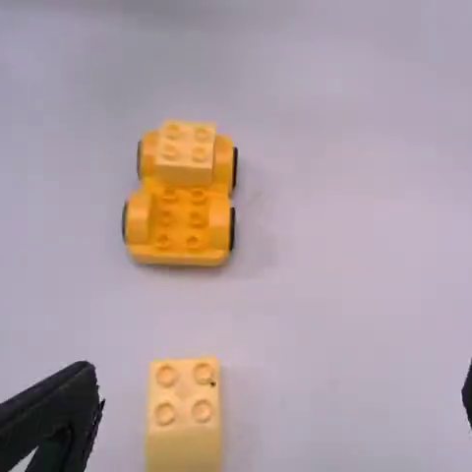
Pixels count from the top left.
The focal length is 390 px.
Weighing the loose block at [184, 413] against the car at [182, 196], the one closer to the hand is the loose block.
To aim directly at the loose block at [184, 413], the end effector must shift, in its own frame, down.
